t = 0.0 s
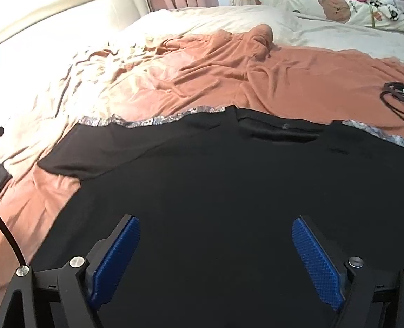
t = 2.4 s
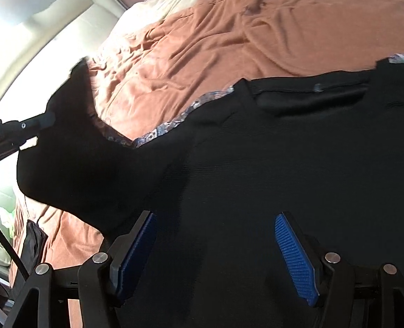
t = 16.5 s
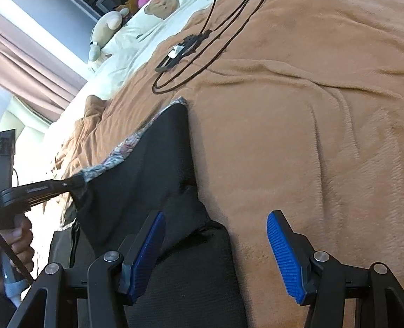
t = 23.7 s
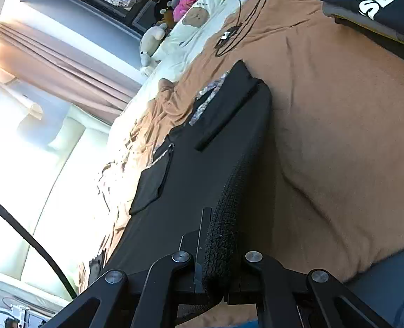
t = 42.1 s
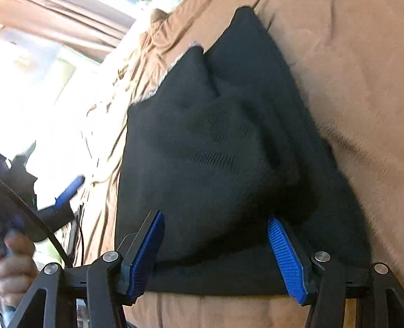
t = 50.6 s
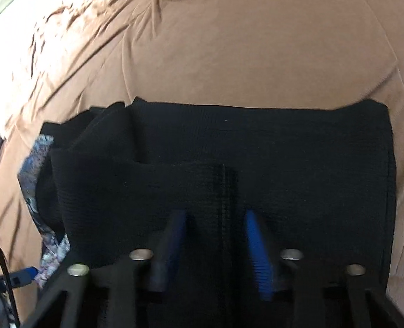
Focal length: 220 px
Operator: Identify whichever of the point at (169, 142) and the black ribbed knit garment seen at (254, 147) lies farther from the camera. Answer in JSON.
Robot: {"estimate": "point at (169, 142)"}
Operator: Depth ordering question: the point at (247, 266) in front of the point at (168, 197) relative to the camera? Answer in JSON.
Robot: {"estimate": true}
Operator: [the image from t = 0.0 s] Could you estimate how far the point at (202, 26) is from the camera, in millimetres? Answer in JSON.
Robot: {"estimate_mm": 776}
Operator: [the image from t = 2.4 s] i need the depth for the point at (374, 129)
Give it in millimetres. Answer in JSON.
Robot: {"estimate_mm": 163}
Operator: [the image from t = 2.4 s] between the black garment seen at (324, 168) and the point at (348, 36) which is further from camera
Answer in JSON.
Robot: {"estimate": "point at (348, 36)"}
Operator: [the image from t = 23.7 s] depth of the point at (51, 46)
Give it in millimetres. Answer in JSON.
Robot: {"estimate_mm": 1637}
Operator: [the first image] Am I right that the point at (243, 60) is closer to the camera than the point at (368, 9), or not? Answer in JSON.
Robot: {"estimate": true}
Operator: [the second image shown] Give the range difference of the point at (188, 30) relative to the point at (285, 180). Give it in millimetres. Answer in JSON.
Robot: {"estimate_mm": 316}
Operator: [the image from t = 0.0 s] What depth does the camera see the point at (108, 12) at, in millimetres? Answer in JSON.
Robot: {"estimate_mm": 1015}
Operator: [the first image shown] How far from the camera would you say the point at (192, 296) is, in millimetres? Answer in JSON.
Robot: {"estimate_mm": 206}
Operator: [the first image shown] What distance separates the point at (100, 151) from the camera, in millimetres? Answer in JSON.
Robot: {"estimate_mm": 417}
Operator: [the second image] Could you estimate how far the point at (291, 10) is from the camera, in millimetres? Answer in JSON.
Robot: {"estimate_mm": 283}
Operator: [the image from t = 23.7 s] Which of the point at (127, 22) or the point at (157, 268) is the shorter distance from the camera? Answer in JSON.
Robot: {"estimate": "point at (157, 268)"}
